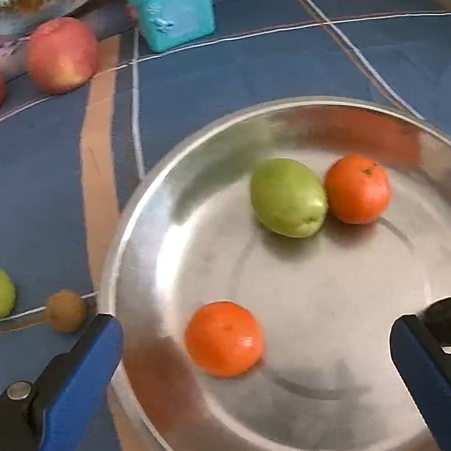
If the robot grabbed the green fruit near (288, 199) when it meant to grab the brown fruit near (65, 309), did it err to the right or left?
=> right
Using clock directions with 12 straight ahead, is the brown fruit near (65, 309) nearer 3 o'clock or 9 o'clock for someone behind the camera facing the same way?
=> 9 o'clock
